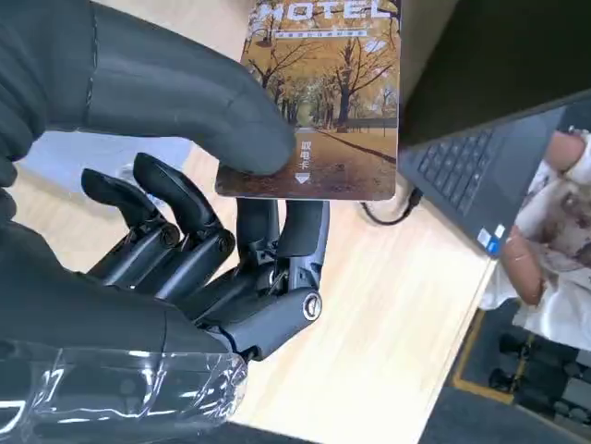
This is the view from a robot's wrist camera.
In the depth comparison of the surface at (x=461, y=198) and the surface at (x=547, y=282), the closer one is the surface at (x=461, y=198).
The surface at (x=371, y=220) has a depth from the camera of 0.426 meters.
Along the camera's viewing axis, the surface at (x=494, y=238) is 0.517 meters out.
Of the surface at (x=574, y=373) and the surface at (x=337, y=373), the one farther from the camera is the surface at (x=574, y=373).
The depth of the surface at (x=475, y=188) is 0.476 meters.
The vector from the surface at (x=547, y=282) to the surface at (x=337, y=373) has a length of 0.597 meters.
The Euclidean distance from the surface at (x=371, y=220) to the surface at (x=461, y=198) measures 0.121 meters.
